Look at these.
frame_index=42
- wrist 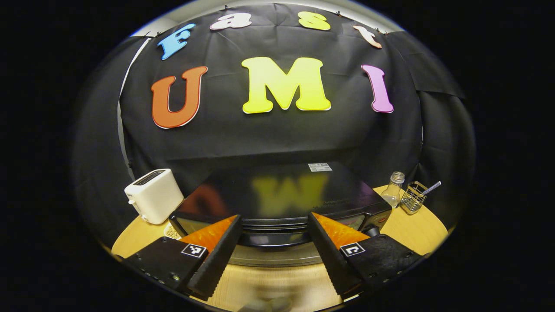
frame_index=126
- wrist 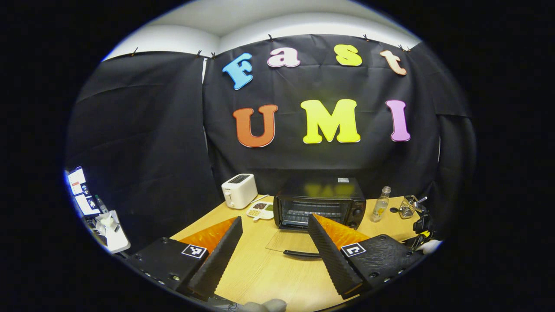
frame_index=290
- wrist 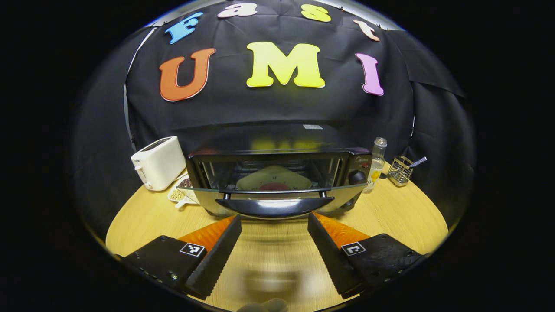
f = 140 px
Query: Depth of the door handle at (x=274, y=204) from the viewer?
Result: 0.142 meters
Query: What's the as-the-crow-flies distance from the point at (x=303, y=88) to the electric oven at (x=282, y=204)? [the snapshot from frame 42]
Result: 0.455 meters
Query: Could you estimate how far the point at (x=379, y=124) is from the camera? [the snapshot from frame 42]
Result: 0.473 meters
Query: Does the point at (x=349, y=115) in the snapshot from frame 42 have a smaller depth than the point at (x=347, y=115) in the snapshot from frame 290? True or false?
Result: True
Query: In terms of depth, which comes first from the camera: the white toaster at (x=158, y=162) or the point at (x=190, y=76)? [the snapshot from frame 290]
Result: The white toaster at (x=158, y=162)
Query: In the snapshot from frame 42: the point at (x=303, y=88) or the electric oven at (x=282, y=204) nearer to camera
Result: The electric oven at (x=282, y=204)
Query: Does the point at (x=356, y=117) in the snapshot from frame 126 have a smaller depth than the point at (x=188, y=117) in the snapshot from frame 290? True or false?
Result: False
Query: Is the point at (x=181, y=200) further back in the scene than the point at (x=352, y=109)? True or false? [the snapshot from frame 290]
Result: False
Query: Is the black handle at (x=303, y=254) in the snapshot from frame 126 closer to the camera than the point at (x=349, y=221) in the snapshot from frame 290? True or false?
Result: False
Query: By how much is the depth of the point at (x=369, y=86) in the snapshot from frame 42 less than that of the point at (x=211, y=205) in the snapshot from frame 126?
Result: 0.458 meters
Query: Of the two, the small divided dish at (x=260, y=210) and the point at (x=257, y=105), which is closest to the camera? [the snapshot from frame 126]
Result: The small divided dish at (x=260, y=210)
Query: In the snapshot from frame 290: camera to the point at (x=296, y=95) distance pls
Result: 0.497 meters
